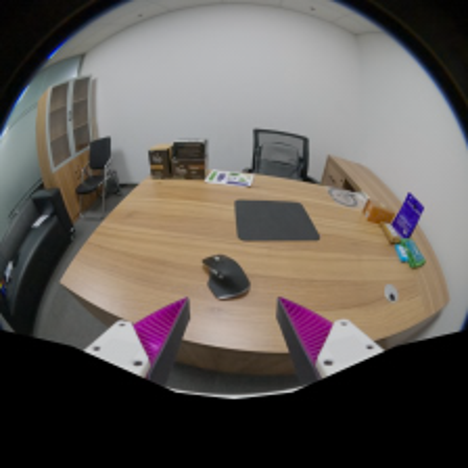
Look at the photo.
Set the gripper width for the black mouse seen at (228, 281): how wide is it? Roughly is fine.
About 0.07 m across.
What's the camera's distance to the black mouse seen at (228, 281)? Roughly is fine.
Maybe 0.38 m.
